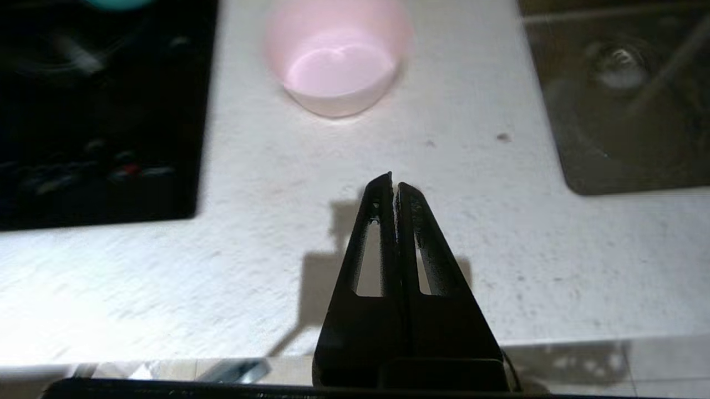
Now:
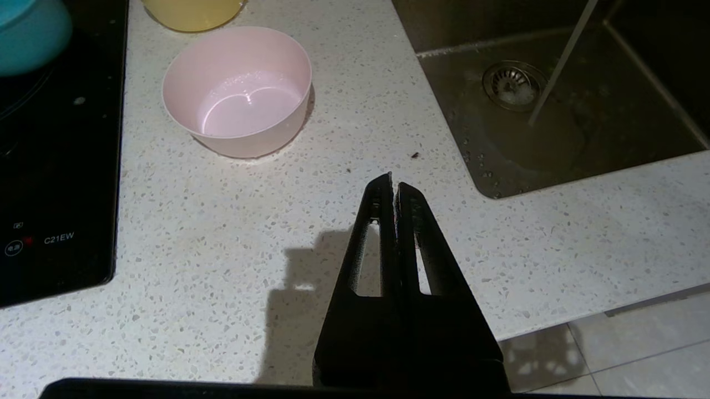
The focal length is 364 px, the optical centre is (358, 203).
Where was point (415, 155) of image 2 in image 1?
[502, 136]
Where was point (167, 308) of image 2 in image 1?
[244, 251]
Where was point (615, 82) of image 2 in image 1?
out of view
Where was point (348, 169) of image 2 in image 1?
[430, 142]
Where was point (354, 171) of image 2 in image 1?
[436, 145]
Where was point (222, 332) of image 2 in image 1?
[291, 281]
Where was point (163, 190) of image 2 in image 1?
[249, 138]
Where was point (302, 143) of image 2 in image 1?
[386, 108]
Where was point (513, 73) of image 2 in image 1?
[623, 50]
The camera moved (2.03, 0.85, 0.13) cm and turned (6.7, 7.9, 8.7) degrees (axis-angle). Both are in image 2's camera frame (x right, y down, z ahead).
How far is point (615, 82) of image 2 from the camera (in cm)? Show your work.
Match in image 1: out of view, so can't triangulate
Estimated depth: about 63.9 cm
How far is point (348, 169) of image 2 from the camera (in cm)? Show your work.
Match in image 1: (430, 142)
Lens distortion: small
With the camera's turn undone = (430, 142) rotated by (-6.7, -7.9, -8.7) degrees = (372, 180)
Disparity in x = 372 - 348 = 24 px
Pixels from centre = 372 - 358 = 14 px
Depth = (focal length * move right - pixels from centre * move ahead) / disparity = (364 * 2.03 - 14 * 0.13) / 24 = (738.92 - 1.82) / 24 = 737.1 / 24 = 30.7 cm
